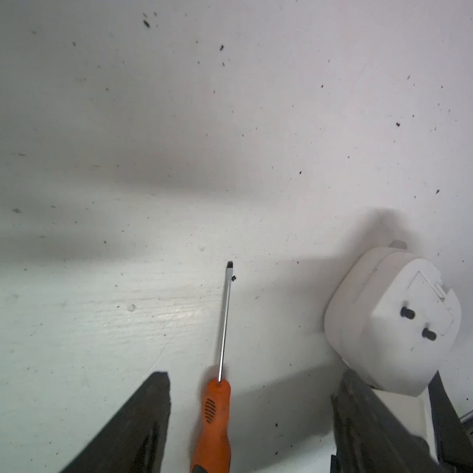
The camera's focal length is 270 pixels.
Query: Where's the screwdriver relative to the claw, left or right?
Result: left
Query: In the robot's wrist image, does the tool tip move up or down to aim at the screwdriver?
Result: down
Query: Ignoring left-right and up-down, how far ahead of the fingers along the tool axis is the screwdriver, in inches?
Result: ~1.1 inches
